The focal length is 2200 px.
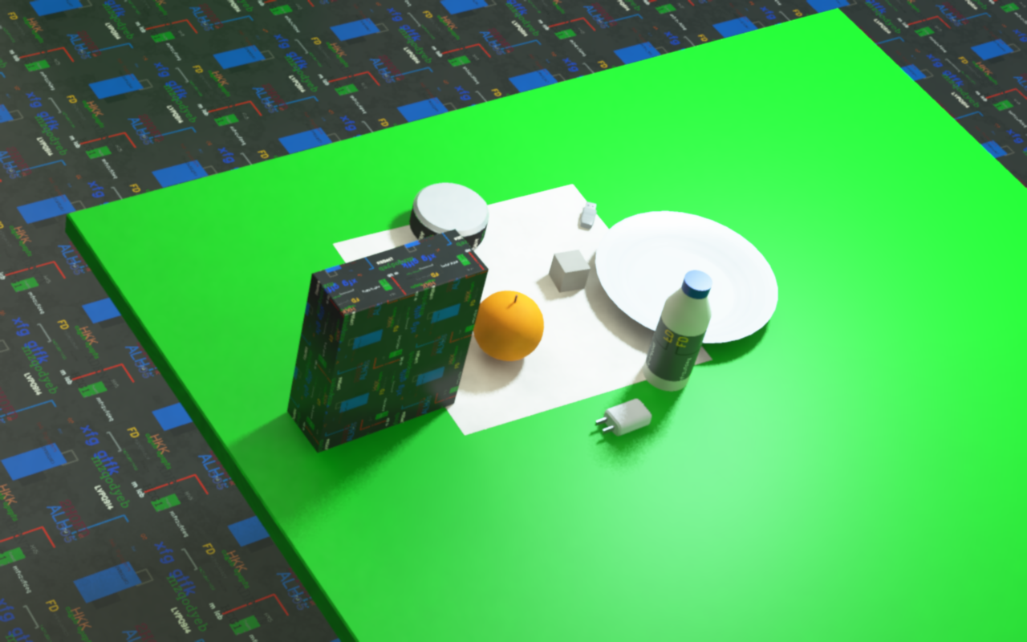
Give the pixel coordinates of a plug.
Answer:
[588, 216]

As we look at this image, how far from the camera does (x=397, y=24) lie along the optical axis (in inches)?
160.97

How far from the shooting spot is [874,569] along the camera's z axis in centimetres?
220.2

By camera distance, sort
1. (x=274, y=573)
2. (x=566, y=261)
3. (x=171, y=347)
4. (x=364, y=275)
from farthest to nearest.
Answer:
1. (x=274, y=573)
2. (x=566, y=261)
3. (x=171, y=347)
4. (x=364, y=275)

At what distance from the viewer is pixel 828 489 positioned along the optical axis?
2.267 meters

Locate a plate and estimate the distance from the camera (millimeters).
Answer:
(678, 247), 2480 millimeters

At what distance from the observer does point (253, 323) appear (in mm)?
2276

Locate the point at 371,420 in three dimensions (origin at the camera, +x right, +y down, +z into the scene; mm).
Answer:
(-140, 99, 2182)

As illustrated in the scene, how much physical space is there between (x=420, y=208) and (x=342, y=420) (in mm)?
337

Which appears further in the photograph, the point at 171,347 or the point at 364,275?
the point at 171,347

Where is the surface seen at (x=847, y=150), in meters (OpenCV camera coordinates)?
(0.406, -0.207, 2.677)

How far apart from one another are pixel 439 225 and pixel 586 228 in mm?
189

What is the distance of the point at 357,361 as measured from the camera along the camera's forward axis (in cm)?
209.6

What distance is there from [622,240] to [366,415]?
0.431 meters

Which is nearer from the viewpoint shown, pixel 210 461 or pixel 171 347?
pixel 171 347

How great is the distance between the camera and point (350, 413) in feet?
7.058

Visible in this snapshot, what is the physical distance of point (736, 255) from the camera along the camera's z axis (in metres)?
2.477

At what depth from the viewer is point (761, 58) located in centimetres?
277.5

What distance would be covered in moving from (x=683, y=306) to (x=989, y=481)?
0.383 meters
